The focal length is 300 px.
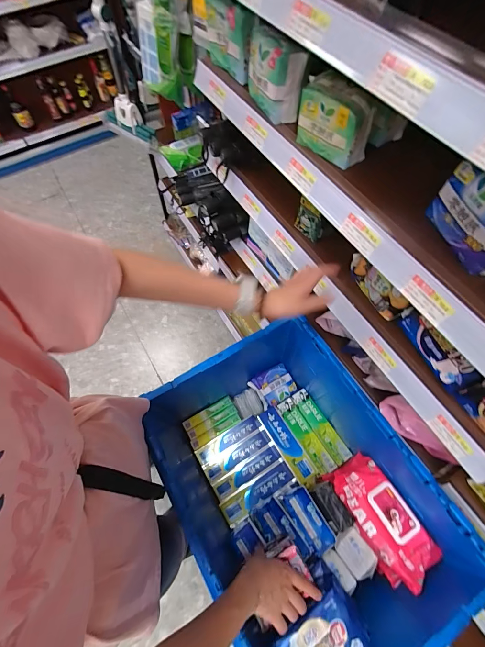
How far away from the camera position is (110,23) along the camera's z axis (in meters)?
0.951

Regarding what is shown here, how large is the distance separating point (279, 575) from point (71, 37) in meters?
3.004

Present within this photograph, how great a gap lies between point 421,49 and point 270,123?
0.974 ft

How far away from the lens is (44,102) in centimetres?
208.5

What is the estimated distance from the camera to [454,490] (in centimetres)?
55.8

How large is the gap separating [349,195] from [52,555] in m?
0.516

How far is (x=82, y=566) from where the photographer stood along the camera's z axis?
0.928 feet

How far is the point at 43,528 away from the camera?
236 millimetres

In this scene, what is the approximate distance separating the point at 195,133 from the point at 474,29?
41.39 inches

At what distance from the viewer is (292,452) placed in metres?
0.754

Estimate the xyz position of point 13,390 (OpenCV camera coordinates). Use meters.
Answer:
(-0.182, 0.054, 0.240)

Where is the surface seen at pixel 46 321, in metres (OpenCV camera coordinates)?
(-0.177, -0.002, 0.272)

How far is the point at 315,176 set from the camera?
45.8 cm

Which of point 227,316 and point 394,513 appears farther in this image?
point 227,316

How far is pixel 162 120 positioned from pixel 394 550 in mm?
1665

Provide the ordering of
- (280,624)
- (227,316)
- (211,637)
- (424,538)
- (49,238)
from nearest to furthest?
(49,238) → (211,637) → (280,624) → (424,538) → (227,316)

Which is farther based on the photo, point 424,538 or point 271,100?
point 424,538

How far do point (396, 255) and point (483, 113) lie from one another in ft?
0.577

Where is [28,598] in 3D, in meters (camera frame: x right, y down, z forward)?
(-0.143, 0.183, 0.201)

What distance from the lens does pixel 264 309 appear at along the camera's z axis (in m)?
0.436

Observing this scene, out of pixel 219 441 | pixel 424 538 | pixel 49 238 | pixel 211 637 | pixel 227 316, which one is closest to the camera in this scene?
pixel 49 238

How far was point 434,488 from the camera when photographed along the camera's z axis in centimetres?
52.9
